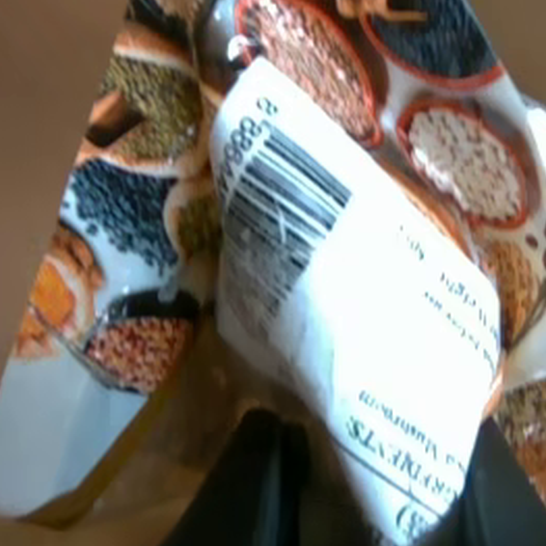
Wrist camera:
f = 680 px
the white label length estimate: 5 centimeters
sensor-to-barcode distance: 9 centimeters
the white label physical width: 3 centimeters
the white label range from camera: 8 centimeters
